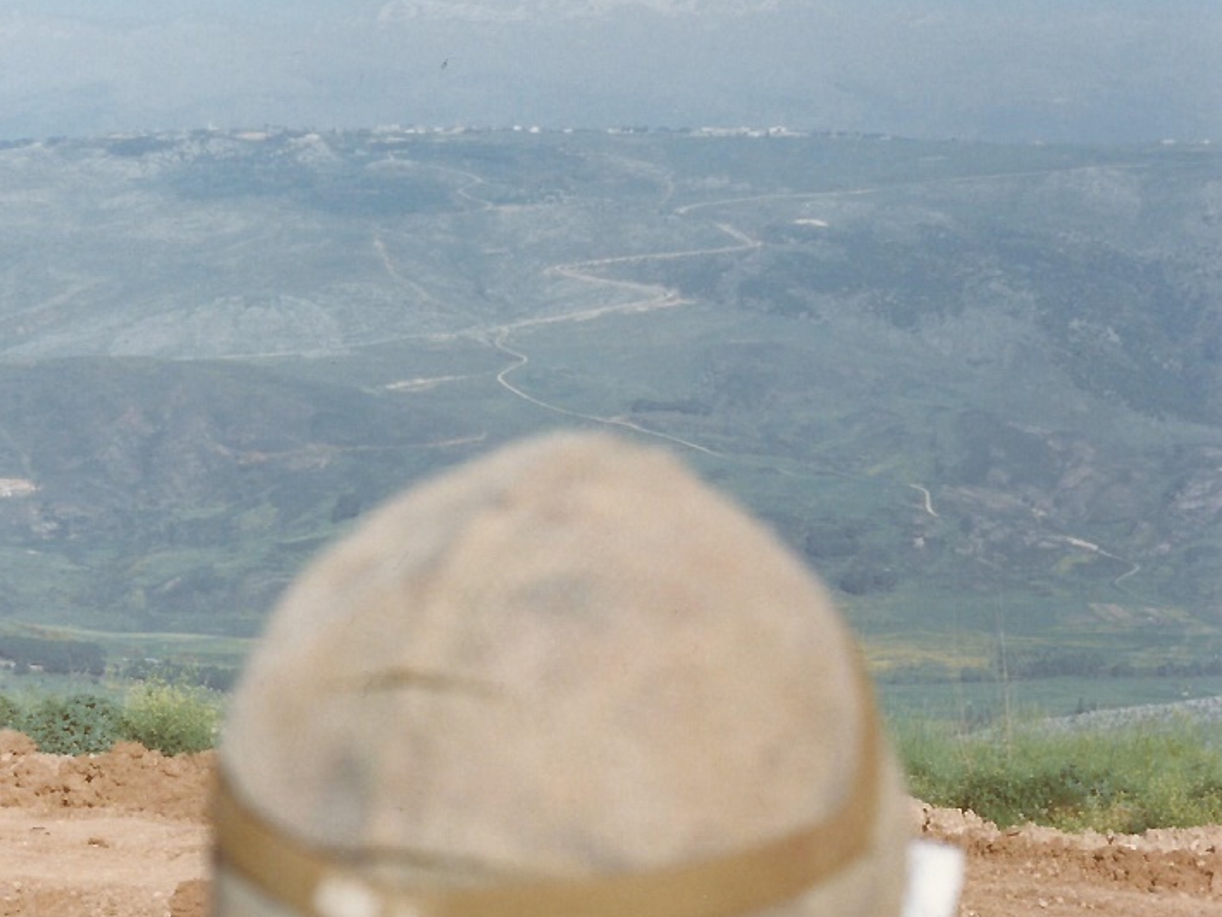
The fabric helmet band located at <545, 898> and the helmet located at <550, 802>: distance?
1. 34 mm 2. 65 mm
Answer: 1
